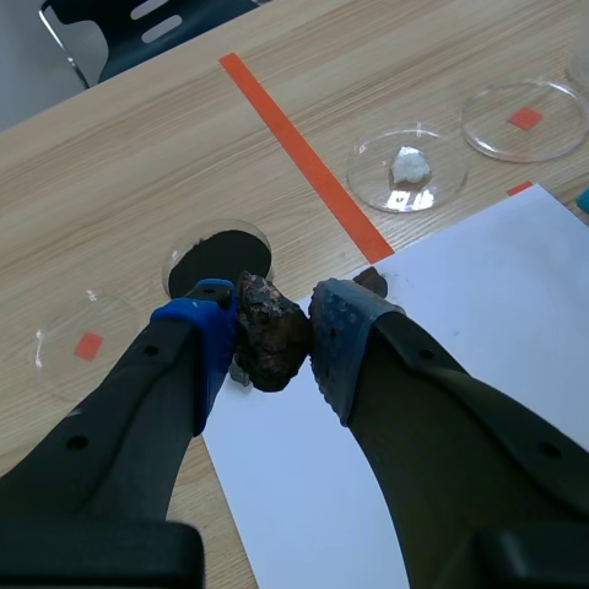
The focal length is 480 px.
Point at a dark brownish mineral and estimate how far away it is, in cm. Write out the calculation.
Location: (271, 342)
Endpoints: (237, 330), (312, 334)
Span in pixels = √((312 − 237)² + (334 − 330)²) = 75 px
Physical span ≈ 2.2 cm
Distance from the camera = focal length × physical span / span in pixels = 480 × 2.2 / 75 = 14.1 cm
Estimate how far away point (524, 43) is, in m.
0.430
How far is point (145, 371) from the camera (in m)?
0.094
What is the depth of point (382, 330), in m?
0.109
